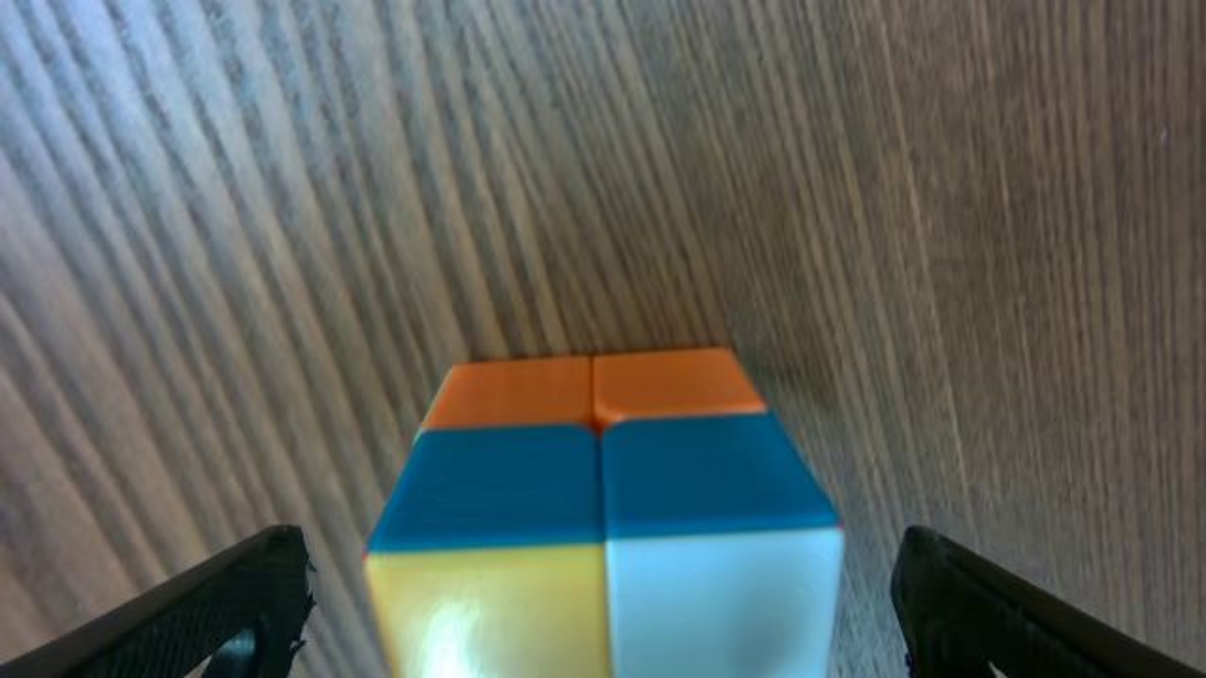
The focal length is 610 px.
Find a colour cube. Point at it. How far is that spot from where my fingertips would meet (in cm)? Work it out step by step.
Where the fingertips would meet: pixel (597, 557), depth ≈ 9.5 cm
Colour cube: pixel (605, 543), depth ≈ 6.4 cm
Ahead = object depth - fingertip depth = 6.4 - 9.5 = -3.1 cm
Right of the fingertips ≈ 0.1 cm
Down from the fingertips ≈ -1.2 cm
Straight-line distance = √(ahead² + right² + down²) = √((-3.1)² + 0.1² + (-1.2)²) = 3.3 cm
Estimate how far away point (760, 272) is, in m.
0.103
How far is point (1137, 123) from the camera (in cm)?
9.7
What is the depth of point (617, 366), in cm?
10.3
